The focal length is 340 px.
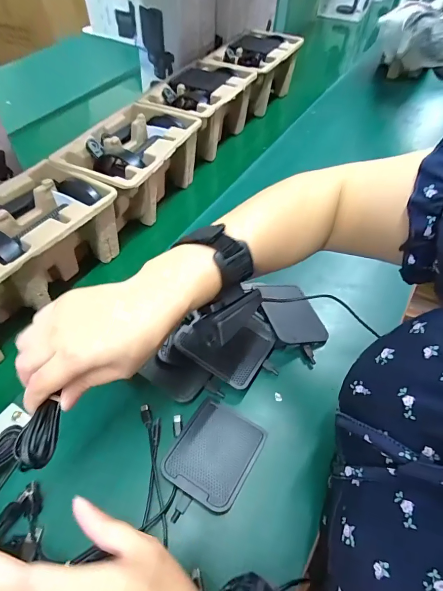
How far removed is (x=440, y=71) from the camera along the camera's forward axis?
75.5cm

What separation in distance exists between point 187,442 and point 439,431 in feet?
0.758

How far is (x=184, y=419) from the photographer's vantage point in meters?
0.361

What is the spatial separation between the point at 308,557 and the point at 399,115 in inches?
37.13

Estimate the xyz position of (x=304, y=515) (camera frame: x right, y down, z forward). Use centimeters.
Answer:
(7.9, 21.4, 31.3)

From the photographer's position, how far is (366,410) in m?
0.237

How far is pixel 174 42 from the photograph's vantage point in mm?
860

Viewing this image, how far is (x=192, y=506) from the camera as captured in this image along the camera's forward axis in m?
0.305

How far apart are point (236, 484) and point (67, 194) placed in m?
0.435

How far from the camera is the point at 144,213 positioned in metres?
0.578

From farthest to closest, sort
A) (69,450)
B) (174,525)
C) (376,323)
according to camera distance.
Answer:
1. (376,323)
2. (69,450)
3. (174,525)

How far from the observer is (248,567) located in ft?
0.901

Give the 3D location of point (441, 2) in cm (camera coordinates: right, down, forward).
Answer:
(55.9, -73.8, 103.1)

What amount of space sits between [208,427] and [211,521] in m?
0.090

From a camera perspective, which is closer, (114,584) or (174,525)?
(114,584)

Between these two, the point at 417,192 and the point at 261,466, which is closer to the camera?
the point at 417,192

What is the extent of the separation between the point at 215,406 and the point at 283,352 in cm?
11.4

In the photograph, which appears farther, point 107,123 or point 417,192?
point 107,123

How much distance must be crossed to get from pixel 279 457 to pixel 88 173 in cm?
44.8

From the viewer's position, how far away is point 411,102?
0.910 metres

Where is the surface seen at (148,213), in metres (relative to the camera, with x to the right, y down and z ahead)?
(-0.124, -0.129, 0.581)

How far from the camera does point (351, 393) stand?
9.98 inches

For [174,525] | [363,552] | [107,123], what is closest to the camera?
[363,552]
